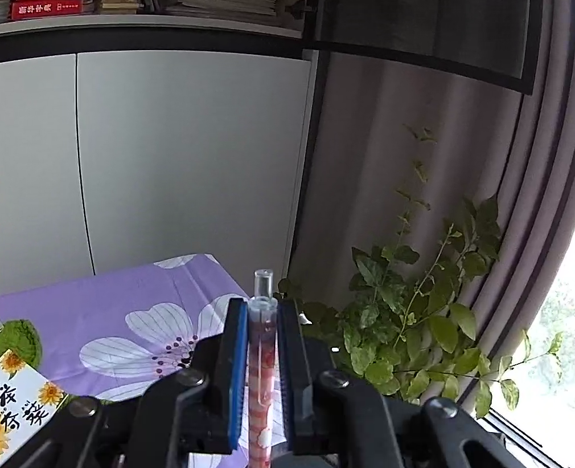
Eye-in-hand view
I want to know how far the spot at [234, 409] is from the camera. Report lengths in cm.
Close to 7.3 centimetres.
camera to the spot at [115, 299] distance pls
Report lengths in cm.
The spot at [115, 299] sits about 41.1 centimetres away.
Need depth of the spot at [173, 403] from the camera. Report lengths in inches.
The spot at [173, 403] sits about 2.7 inches away.
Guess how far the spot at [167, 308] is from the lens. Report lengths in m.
Close to 0.418 metres.
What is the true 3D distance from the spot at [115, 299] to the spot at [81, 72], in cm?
It's about 37.8 centimetres.
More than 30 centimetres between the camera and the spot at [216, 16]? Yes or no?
yes
